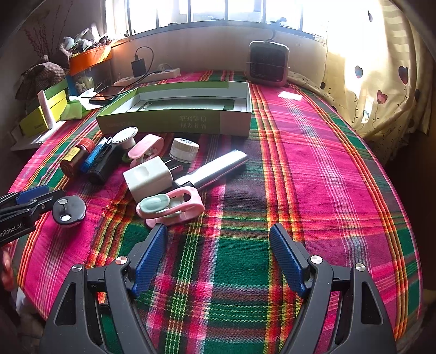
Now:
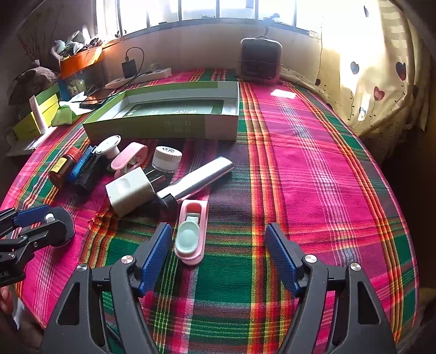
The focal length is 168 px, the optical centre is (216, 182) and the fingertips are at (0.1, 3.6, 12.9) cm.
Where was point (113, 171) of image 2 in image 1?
[129, 161]
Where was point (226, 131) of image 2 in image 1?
[240, 127]
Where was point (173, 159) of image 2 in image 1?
[191, 150]
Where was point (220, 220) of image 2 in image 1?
[237, 206]
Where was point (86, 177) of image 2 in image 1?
[101, 166]
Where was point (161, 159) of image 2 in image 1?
[179, 150]
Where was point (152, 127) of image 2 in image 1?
[167, 122]
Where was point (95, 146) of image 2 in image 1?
[109, 137]
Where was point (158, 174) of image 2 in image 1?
[175, 164]
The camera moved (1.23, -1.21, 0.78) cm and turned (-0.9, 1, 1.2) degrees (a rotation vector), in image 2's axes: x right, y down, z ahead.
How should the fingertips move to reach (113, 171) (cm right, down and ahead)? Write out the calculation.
In image 1: (129, 161)
Lens distortion: too large to triangulate
Depth by eye: about 16.7 cm
Right of the camera: about -11.9 cm
Down from the camera: about -1.3 cm
From the fingertips = (right, down, depth) - fingertips = (-11.9, -1.3, 16.7) - (0.1, 3.6, 12.9) = (-12.0, -4.9, 3.8) cm
Between the fingers? no
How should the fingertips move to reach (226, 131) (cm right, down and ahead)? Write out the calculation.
In image 1: (240, 127)
Lens distortion: small
With the camera's turn undone = (240, 127) rotated by (0.9, -1, -1.2) degrees = (236, 124)
Parallax in x = 236 - 226 = 10 px
Pixels from centre = 236 - 216 = 20 px
Depth = (focal length * move right - pixels from centre * move ahead) / parallax = (168 * 1.23 - 20 * 0.78) / 10 = (206.64 - 15.6) / 10 = 191.04 / 10 = 19.1 cm
Right of the camera: about 1.1 cm
Down from the camera: about -6.0 cm
From the fingertips = (right, down, depth) - fingertips = (1.1, -6.0, 19.1) - (0.1, 3.6, 12.9) = (1.0, -9.6, 6.2) cm
Between the fingers? no
